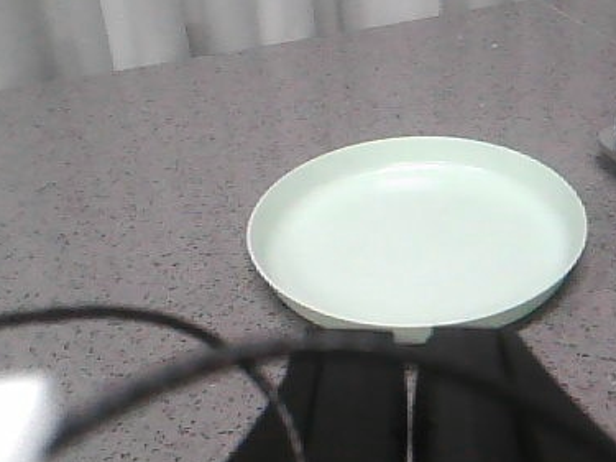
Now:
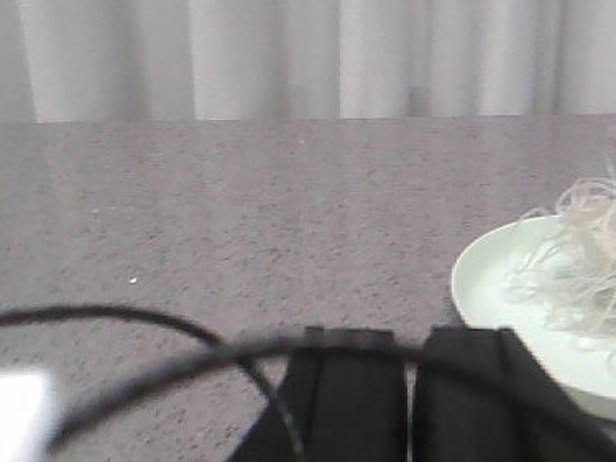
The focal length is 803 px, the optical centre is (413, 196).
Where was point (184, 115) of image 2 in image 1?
out of view
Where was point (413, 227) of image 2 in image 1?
[209, 183]
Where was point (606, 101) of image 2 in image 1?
[388, 11]
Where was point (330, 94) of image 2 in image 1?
[102, 46]
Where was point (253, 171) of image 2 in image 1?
[30, 149]
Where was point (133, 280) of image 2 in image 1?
out of view
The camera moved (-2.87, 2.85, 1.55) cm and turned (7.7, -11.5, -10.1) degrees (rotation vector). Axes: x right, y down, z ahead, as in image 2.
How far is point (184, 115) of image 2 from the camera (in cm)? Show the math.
In image 1: out of view, so can't triangulate
Estimated depth ≈ 72.8 cm
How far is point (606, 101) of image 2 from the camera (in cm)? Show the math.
In image 1: (388, 11)
Lens distortion: small
With the camera's turn undone = (388, 11) rotated by (-7.7, 11.5, 10.1) degrees = (572, 132)
Parallax in x = 572 − 606 = -34 px
Pixels from centre = 572 − 413 = 159 px
Depth = (focal length × move right − pixels from centre × move ahead) ÷ parallax = (803 × (-2.87) − 159 × 1.55) ÷ (-34) = (-2304.61 − 246.45) ÷ (-34) = -2551.06 ÷ (-34) = 75.0 cm
